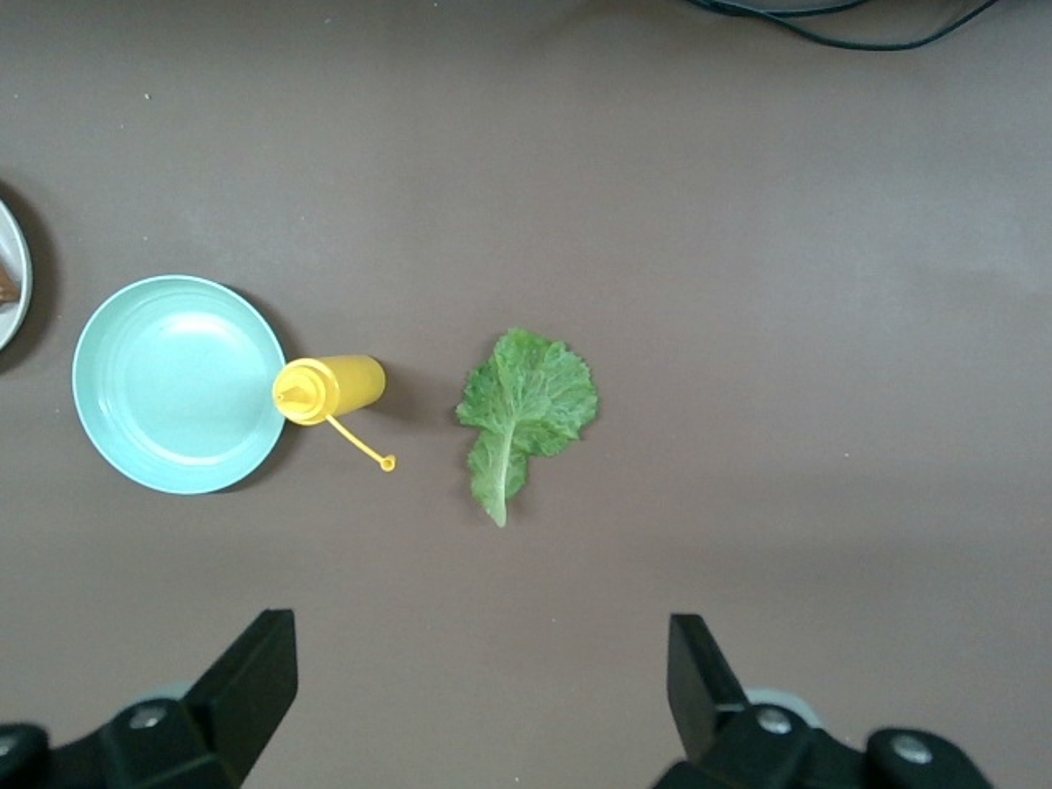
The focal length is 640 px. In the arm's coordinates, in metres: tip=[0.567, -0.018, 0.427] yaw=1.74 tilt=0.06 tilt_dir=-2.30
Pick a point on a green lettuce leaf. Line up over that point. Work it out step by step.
Green lettuce leaf: at (526, 403)
Going straight down, the gripper lands at: (529, 429)
Gap right in the image ≈ -0.002 m
Gap up in the image ≈ 0.025 m
Image right, in the arm's axes = (cos(yaw), sin(yaw)) = (cos(1.74), sin(1.74)) = (-0.168, 0.986)
Image up, in the arm's axes = (-sin(yaw), cos(yaw)) = (-0.986, -0.168)
Move = gap right × image right + gap up × image up = -0.002 × (-0.168, 0.986) + 0.025 × (-0.986, -0.168) = (-0.024, -0.006) m
Target = tip + move = (0.567, -0.018) + (-0.024, -0.006) = (0.543, -0.024) m
Distance to move = √((-0.024)² + (-0.006)²) = 0.025 m
Lined up before moving (within 0.02 m)? 0.025 ≥ 0.02, so no
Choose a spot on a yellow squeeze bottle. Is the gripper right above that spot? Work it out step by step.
Yellow squeeze bottle: at (329, 390)
Going straight down, the gripper lands at: (529, 429)
Gap right in the image ≈ -0.137 m
Gap up in the image ≈ 0.046 m
Image right, in the arm's axes = (cos(yaw), sin(yaw)) = (cos(1.74), sin(1.74)) = (-0.168, 0.986)
Image up, in the arm's axes = (-sin(yaw), cos(yaw)) = (-0.986, -0.168)
Move = gap right × image right + gap up × image up = -0.137 × (-0.168, 0.986) + 0.046 × (-0.986, -0.168) = (-0.022, -0.143) m
Target = tip + move = (0.567, -0.018) + (-0.022, -0.143) = (0.545, -0.161) m
Distance to move = √((-0.022)² + (-0.143)²) = 0.145 m
Lined up (within 0.02 m)? 0.145 ≥ 0.02, so no
